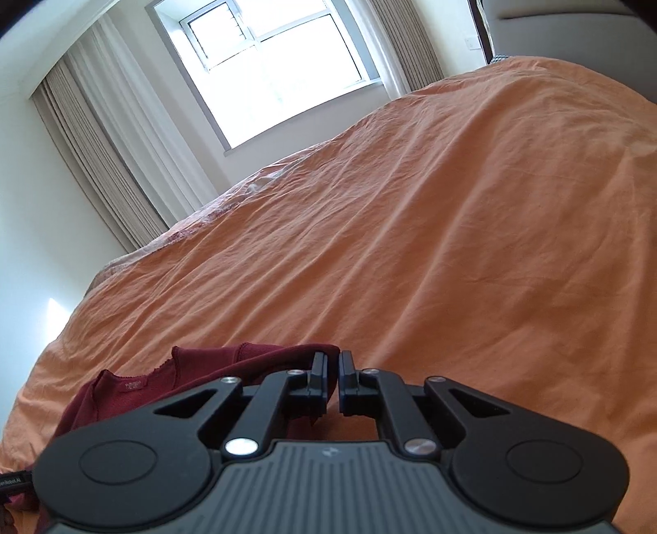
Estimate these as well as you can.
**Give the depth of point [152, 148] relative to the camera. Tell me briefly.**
Point [152, 148] appears at a camera distance of 206.3 centimeters.

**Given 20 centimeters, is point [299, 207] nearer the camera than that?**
No.

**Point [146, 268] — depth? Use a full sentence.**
The distance from the camera to point [146, 268] comes out to 56.4 centimeters.

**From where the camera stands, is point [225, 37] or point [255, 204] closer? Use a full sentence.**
Of point [225, 37] and point [255, 204], the shallower in depth is point [255, 204].

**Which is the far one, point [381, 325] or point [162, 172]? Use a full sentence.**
Between point [381, 325] and point [162, 172], the greater distance from the camera belongs to point [162, 172].

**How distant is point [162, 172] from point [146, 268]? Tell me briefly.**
The distance separating point [146, 268] and point [162, 172] is roughly 216.9 centimeters.

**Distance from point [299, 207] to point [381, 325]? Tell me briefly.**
The 3D distance between point [381, 325] and point [299, 207] comes to 31.0 centimeters.

